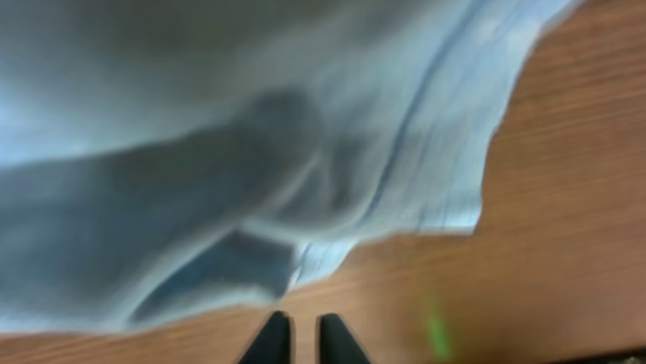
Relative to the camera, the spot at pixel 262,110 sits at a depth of 8.8 cm.
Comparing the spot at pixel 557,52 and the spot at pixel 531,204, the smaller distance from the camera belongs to the spot at pixel 557,52.
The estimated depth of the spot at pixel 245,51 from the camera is 7.9 cm.
